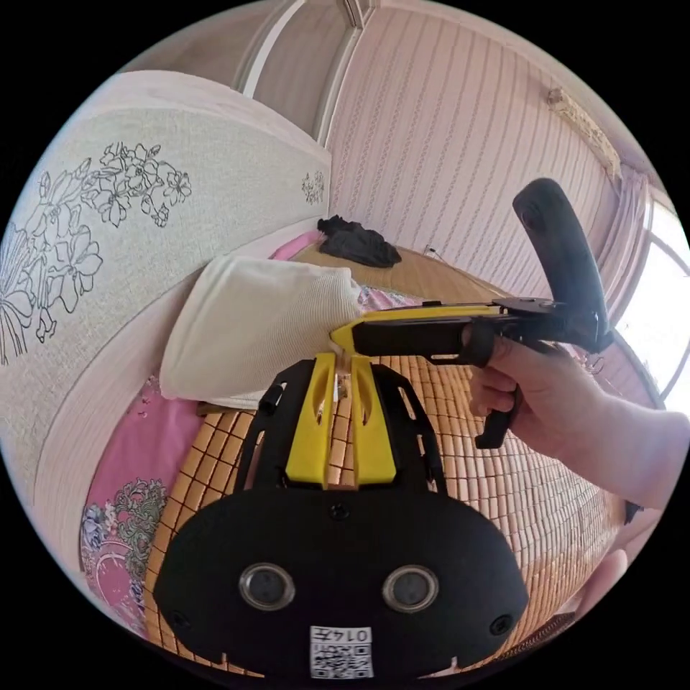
Can you tell if the point at column 236, row 446 is more than 20 in away from the camera? -> Nope.
The point at column 309, row 496 and the point at column 291, row 424: which is further from the camera? -> The point at column 291, row 424.
From the camera's point of view, which is nearer: the point at column 267, row 223 or the point at column 475, row 461? -> The point at column 475, row 461.
How far away does the point at column 337, row 256 sit from the point where this was shot? -> Roughly 36.0 in.
Tell me how far into the scene the point at column 387, row 175 sits, measured from the camera. -> Roughly 45.0 in.
